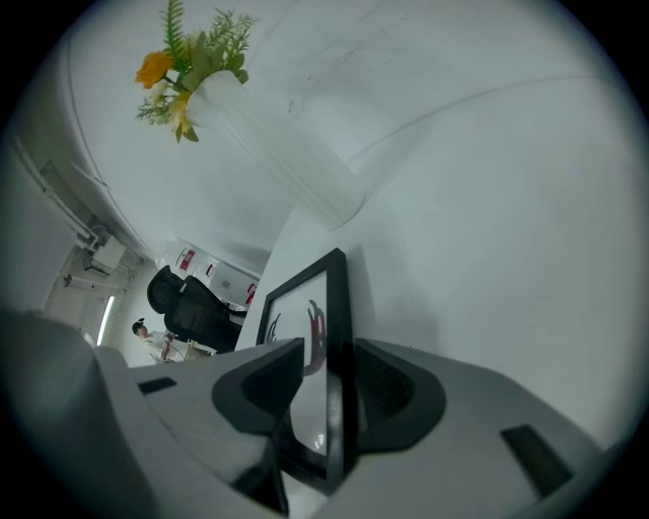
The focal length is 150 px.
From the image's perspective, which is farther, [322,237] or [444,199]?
[322,237]

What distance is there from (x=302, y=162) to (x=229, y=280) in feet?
4.589

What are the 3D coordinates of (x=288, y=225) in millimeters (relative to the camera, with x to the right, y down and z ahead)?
(-103, -102, 400)

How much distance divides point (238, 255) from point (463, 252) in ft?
3.901

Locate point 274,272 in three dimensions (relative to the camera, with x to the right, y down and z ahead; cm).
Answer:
(-11.0, 2.0, 31.0)

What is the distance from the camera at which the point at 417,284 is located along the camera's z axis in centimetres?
11.0

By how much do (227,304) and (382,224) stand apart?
4.868 ft

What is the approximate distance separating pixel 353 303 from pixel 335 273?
35mm

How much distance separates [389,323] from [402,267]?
5.1 centimetres

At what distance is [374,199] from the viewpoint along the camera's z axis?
7.82 inches

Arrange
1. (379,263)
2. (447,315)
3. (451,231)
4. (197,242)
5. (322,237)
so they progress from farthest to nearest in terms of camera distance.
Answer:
(197,242) > (322,237) > (379,263) > (451,231) > (447,315)

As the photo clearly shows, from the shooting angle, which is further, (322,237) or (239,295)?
(239,295)

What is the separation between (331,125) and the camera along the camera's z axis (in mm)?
257

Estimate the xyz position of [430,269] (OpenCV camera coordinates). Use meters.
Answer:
(0.083, 0.005, 0.108)

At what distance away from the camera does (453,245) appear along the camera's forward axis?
10.1 cm

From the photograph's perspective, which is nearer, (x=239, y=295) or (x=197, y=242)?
(x=197, y=242)

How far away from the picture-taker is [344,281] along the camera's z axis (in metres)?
0.143

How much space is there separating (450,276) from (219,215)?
837mm

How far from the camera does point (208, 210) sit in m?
0.600

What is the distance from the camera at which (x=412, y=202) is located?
15.1 centimetres

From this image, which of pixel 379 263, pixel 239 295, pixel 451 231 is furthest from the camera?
pixel 239 295

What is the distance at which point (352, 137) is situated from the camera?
27.4 cm

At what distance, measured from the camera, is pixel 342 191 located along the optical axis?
183 mm
